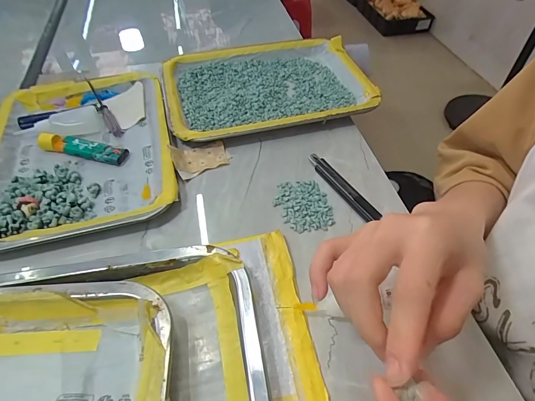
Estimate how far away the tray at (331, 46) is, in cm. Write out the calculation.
Edge pixels: (168, 118), (379, 88)
Real span parallel to the image plane ≈ 28.0 cm
Span in pixels = sqrt((379 - 168)^2 + (118 - 88)^2) = 213 px
Focal length ≈ 350 px
Distance = focal length * real span / span in pixels = 350 * 28.0 / 213 = 46.0 cm
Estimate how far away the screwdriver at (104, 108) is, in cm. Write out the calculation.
Edge pixels: (84, 77), (119, 137)
Real span parallel to the image plane ≈ 8.7 cm
Span in pixels = sqrt((119 - 84)^2 + (137 - 77)^2) = 69 px
Distance = focal length * real span / span in pixels = 350 * 8.7 / 69 = 44.1 cm
